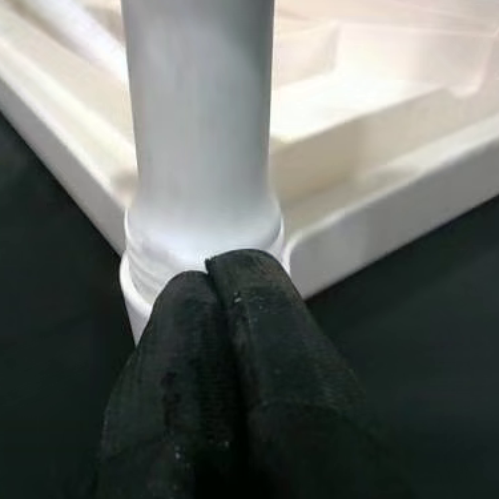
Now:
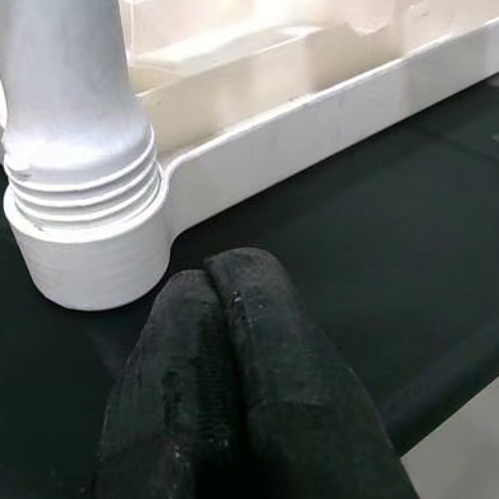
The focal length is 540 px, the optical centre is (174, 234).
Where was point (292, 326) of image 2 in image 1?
on the gripper
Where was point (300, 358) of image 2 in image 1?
on the gripper
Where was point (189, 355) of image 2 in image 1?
on the gripper
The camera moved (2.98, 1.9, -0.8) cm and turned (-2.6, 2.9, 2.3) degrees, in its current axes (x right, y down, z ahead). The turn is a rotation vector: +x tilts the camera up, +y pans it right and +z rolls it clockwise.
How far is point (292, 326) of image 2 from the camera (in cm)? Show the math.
Same point in image 1: it moves with the camera, so can't triangulate
Depth ≈ 6.8 cm
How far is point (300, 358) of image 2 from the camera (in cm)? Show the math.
Same point in image 1: it moves with the camera, so can't triangulate
Depth ≈ 6.3 cm
